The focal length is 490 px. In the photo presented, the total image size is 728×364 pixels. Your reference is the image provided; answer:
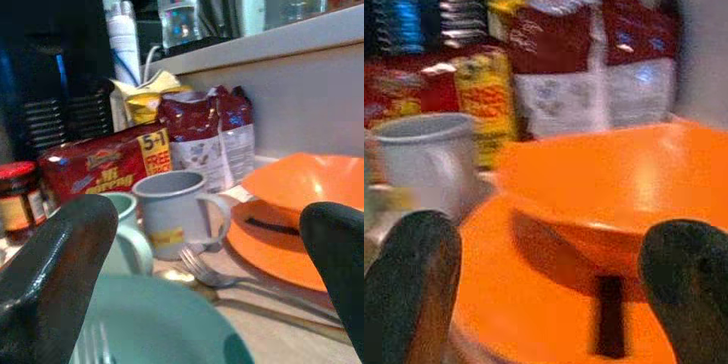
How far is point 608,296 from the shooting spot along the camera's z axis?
0.269 meters

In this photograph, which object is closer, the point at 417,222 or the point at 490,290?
the point at 417,222

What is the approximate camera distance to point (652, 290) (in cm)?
10.0

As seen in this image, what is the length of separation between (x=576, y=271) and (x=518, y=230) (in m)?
0.066

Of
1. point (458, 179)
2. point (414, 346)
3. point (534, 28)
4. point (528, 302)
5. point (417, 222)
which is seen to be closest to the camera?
point (414, 346)

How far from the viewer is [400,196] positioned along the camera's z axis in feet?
1.218

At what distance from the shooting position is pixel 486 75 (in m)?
0.486

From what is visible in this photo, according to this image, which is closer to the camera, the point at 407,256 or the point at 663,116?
the point at 407,256

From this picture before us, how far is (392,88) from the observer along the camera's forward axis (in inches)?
18.66

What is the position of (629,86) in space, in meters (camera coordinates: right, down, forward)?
(0.081, -0.093, 0.490)

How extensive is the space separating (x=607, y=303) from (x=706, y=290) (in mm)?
193

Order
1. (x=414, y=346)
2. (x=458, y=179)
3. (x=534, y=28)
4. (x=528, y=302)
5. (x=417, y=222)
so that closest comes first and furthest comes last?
(x=414, y=346) → (x=417, y=222) → (x=528, y=302) → (x=458, y=179) → (x=534, y=28)

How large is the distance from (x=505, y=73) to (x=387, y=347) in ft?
1.479

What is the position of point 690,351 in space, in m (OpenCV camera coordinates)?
(0.025, 0.030, 0.086)

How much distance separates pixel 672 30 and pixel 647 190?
0.198 metres

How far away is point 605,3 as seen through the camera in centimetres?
47.1

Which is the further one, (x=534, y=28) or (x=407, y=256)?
(x=534, y=28)

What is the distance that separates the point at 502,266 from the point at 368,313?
0.240 metres

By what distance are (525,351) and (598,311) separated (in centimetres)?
5.8

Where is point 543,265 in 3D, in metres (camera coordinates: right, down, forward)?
(-0.002, 0.052, 0.303)

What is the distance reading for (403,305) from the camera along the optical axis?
65 mm

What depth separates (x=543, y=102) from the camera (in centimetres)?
48.5

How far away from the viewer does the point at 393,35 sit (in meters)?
0.636
